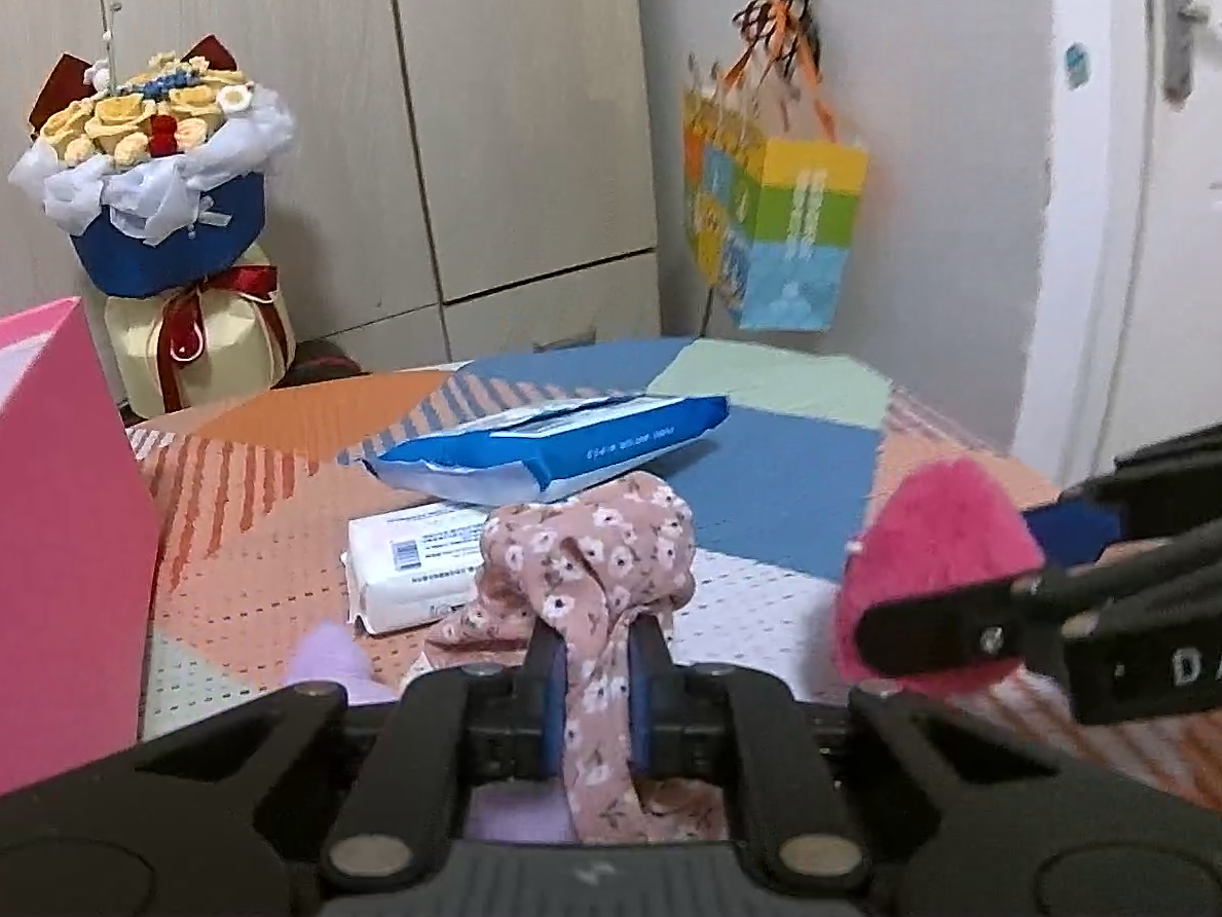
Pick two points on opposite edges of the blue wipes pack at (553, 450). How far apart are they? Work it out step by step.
Actual size ≈ 13.7 cm
Edges: (387, 484), (726, 416)
Apparent size = √((726 − 387)² + (484 − 416)²) = 346 px
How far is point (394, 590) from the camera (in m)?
0.233
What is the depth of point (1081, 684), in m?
0.104
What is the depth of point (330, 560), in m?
0.282
